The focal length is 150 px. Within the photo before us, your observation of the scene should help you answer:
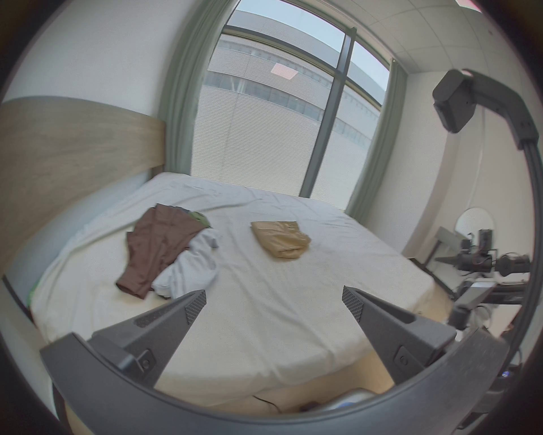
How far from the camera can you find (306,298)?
0.42 meters

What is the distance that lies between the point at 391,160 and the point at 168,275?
2.62 metres

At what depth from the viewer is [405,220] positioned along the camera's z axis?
1.50m

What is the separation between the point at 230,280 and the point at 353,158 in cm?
209.7

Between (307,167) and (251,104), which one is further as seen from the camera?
(307,167)

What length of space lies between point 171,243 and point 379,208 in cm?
241.2

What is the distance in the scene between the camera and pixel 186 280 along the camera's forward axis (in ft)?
0.98

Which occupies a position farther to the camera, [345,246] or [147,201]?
[345,246]

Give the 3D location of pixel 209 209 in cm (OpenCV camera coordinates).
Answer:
(-33.5, -4.7, 77.8)

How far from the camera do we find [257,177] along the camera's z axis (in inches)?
63.03

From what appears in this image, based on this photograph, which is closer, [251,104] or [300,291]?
[300,291]

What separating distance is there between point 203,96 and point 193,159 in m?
0.65

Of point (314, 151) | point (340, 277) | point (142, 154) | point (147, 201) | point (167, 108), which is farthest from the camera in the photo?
point (314, 151)

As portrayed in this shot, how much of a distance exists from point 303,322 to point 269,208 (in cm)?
80.1

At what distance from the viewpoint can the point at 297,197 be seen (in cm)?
164.5

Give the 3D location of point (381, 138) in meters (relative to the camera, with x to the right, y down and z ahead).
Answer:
(1.523, -1.088, 1.554)

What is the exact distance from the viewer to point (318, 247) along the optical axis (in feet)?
2.39

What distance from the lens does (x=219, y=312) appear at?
12.10 inches

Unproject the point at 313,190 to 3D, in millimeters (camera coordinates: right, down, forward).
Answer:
(554, -355, 1820)

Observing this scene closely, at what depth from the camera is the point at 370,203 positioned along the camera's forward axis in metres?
1.95

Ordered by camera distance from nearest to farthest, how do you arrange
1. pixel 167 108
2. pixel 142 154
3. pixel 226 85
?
pixel 142 154 < pixel 167 108 < pixel 226 85

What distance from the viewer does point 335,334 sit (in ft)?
1.03

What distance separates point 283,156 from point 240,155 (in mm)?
494
